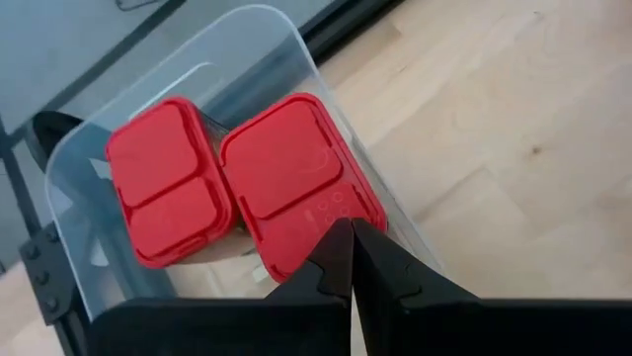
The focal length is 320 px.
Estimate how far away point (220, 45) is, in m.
0.143
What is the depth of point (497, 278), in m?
0.169
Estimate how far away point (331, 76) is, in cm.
20.7
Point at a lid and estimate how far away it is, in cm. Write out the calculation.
Pixel: (297, 181)
Opposite edges: (241, 210), (352, 155)
Size in the image = √((352 - 241)² + (210 - 155)²) = 124 px
Physical size ≈ 4.4 cm
Depth = focal length · physical size / size in the image = 320 · 4.4 / 124 = 11.4 cm
